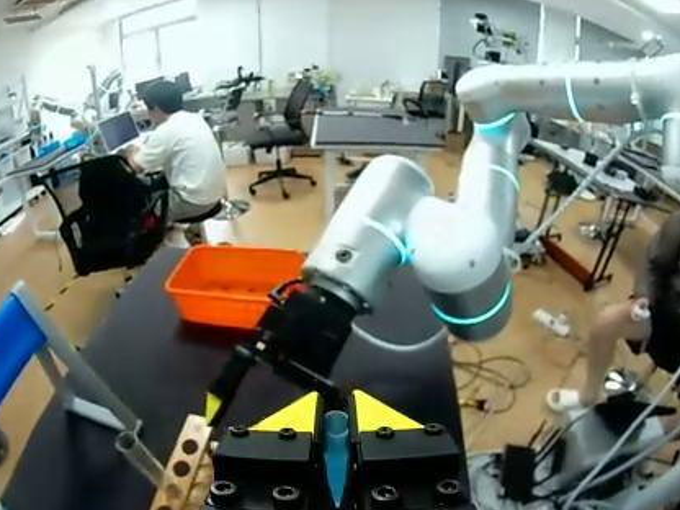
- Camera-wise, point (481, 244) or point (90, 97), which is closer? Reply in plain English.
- When point (481, 244) and point (90, 97) are compared by distance to the camera, the closer is point (481, 244).
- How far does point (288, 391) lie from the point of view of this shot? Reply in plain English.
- Measured from the camera, point (288, 391) is 0.50 m away.
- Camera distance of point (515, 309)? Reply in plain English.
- In this image, the depth of point (515, 309) is roughly 1.79 m.
